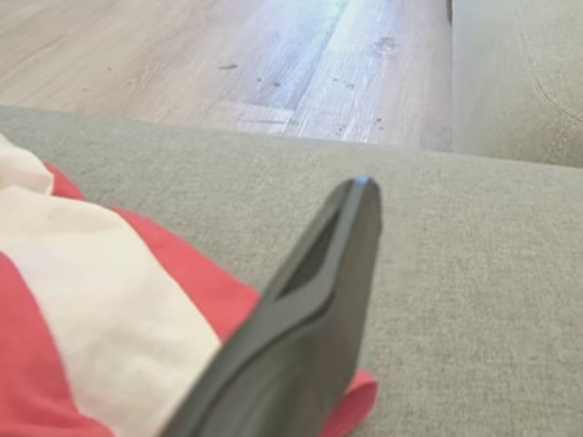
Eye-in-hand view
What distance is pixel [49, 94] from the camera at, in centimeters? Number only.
124.1
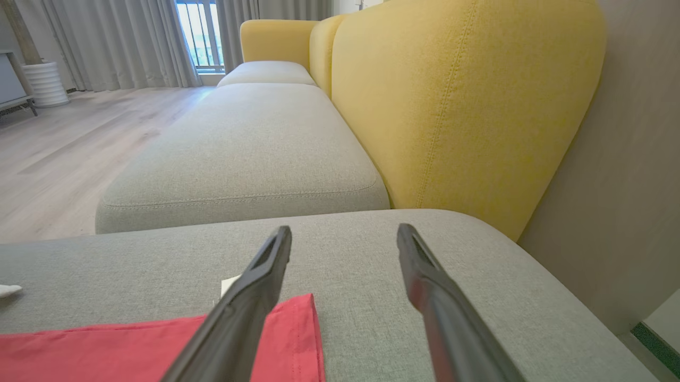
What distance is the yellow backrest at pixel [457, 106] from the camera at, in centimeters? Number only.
40.5
